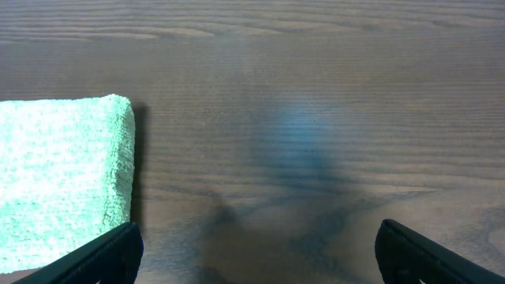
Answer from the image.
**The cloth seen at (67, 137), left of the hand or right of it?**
Left, as far as I can tell.

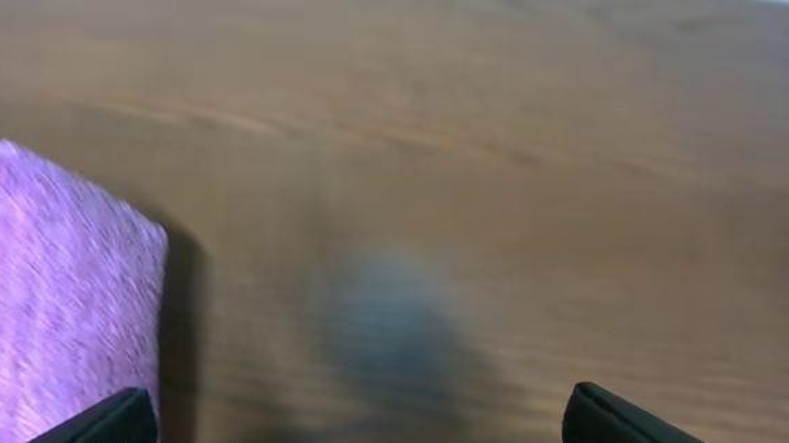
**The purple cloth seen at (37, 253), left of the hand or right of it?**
Left, as far as I can tell.

